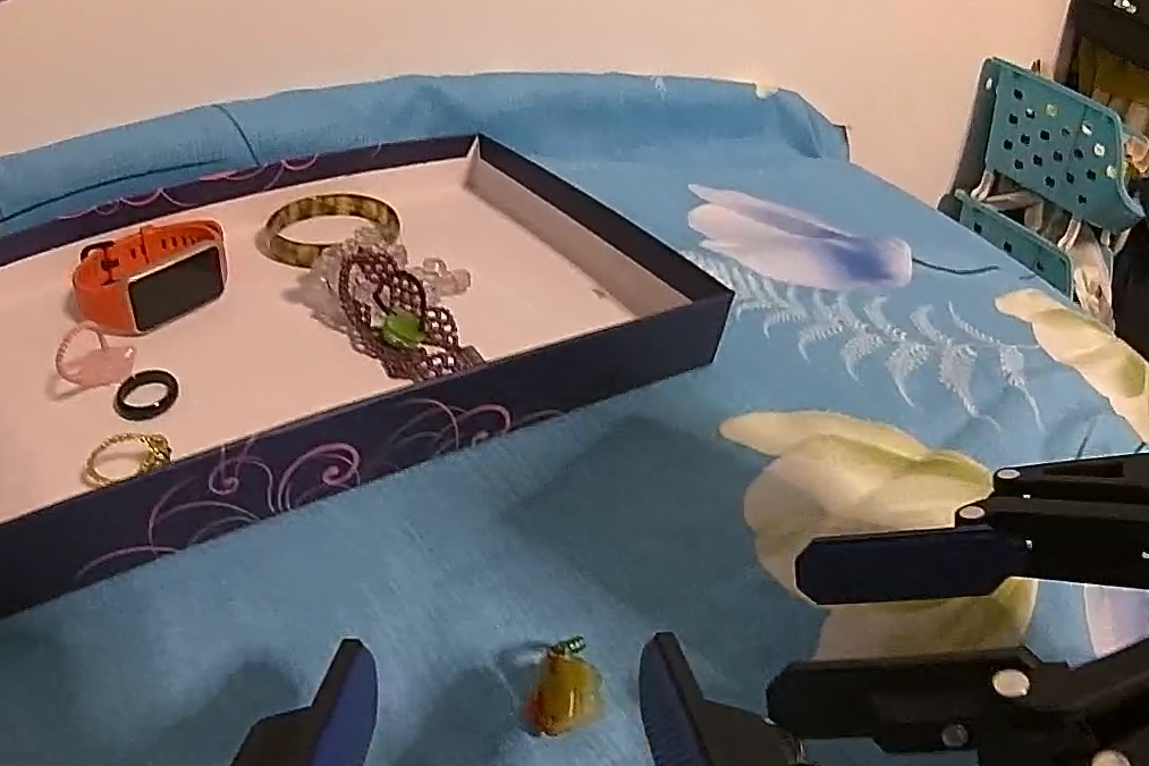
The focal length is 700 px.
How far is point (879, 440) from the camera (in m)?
0.23
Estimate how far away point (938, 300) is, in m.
0.34
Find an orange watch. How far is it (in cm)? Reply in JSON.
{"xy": [131, 285], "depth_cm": 22.1}
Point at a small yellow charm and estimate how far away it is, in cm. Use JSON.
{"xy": [565, 699], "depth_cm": 14.5}
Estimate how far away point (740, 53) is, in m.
0.49
